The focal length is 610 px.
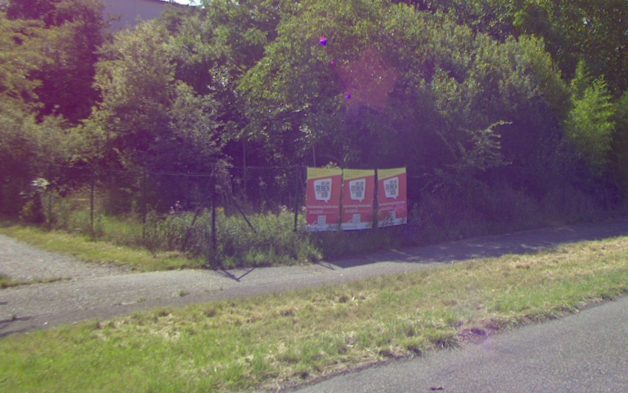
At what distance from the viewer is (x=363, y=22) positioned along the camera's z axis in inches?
621

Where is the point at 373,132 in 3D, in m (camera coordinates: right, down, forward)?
(1.74, -1.78, 17.74)

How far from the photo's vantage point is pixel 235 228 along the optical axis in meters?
10.9

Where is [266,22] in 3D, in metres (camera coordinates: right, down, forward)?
(-1.81, -6.37, 23.27)

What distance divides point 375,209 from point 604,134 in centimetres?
932

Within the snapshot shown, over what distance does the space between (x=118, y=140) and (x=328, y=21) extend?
9.31 metres

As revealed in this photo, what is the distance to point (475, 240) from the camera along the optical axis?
524 inches

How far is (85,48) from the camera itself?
29004mm

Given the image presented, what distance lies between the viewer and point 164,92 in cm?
1983

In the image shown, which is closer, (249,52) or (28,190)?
(28,190)

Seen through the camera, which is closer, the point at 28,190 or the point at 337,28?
the point at 337,28

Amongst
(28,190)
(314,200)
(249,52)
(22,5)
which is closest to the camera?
(314,200)

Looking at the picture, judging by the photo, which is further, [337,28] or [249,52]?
[249,52]

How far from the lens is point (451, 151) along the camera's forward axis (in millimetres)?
18166

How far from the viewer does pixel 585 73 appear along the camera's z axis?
66.7 feet

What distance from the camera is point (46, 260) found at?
1167 cm

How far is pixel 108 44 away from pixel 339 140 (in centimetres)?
1386

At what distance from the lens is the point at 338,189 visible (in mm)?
12314

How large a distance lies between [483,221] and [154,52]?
1206 centimetres

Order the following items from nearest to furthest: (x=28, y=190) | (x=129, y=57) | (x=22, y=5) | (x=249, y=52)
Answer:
(x=28, y=190) → (x=129, y=57) → (x=249, y=52) → (x=22, y=5)

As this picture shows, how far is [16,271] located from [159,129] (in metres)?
8.33

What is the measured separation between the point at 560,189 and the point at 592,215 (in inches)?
45.5

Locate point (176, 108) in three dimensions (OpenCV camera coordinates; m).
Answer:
(-4.31, -2.71, 19.83)
